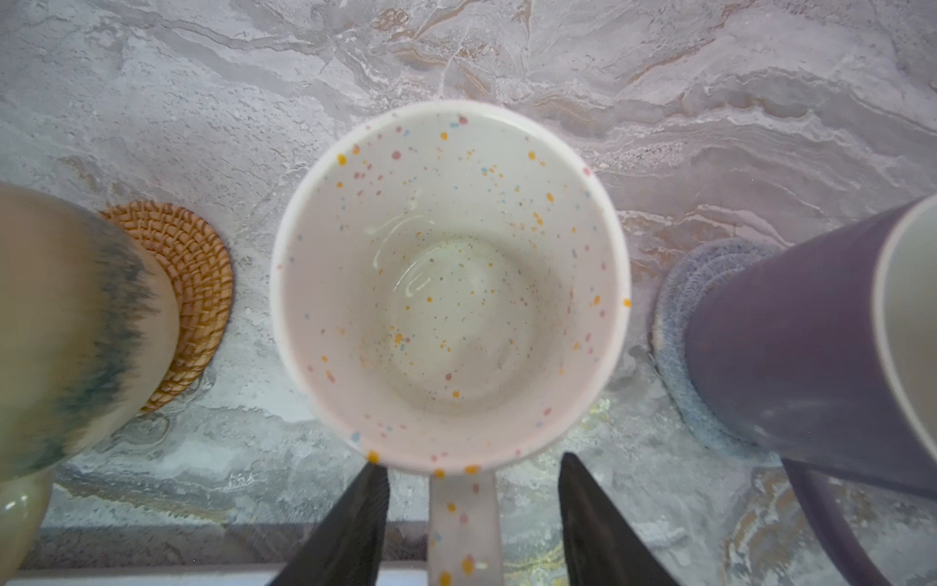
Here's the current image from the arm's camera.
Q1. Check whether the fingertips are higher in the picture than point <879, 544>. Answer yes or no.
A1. yes

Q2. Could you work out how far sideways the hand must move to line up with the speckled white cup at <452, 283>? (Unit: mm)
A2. left 10 mm

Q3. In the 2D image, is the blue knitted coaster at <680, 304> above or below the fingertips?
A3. above

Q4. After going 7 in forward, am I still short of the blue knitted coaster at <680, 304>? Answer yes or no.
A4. no

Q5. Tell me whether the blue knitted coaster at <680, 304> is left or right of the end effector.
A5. right

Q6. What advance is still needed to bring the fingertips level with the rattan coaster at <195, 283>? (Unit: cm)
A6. 9.3 cm

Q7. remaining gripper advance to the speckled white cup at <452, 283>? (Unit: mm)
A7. 92 mm

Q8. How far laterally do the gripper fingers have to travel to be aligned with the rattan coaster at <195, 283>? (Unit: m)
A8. left 0.147 m

